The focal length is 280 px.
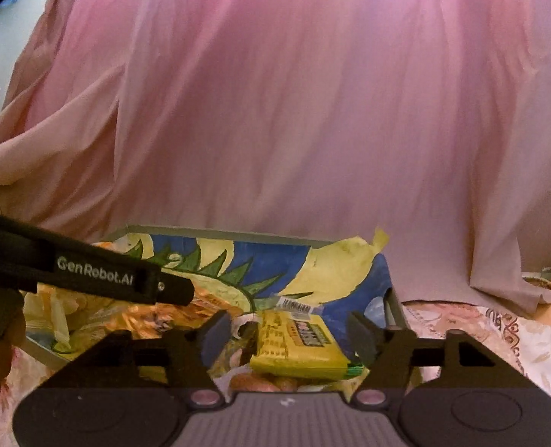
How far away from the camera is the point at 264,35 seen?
13.85 inches

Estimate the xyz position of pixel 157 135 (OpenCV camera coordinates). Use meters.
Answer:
(-0.187, -0.142, 0.405)

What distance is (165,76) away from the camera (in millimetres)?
363

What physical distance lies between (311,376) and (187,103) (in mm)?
423

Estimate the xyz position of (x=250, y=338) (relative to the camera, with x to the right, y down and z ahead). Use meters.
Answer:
(-0.019, 0.085, 0.196)

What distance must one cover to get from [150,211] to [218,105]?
0.20 m

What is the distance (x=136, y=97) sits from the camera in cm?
31.8

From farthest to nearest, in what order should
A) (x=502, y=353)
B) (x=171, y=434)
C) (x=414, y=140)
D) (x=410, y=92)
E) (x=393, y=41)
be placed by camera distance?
(x=414, y=140) → (x=410, y=92) → (x=393, y=41) → (x=502, y=353) → (x=171, y=434)

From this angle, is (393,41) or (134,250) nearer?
(393,41)

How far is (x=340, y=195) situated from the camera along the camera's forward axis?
1.228 feet

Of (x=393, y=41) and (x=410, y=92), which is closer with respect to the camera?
(x=393, y=41)

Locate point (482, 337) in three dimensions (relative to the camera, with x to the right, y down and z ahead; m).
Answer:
(0.200, 0.107, 0.201)

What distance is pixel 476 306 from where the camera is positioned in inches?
10.67

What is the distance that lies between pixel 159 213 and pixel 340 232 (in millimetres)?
281

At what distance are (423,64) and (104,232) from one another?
55.1 cm

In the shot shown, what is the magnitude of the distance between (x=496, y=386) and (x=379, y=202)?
1.186ft

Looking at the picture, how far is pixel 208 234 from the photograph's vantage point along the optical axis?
1.244ft

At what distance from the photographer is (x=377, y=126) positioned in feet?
1.13

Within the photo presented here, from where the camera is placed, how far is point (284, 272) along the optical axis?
33.1 centimetres

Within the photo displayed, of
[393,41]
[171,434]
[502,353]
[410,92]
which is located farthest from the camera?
[410,92]

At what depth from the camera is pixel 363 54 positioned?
30.6 cm

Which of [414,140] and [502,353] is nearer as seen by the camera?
[502,353]

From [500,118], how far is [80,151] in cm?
63.9
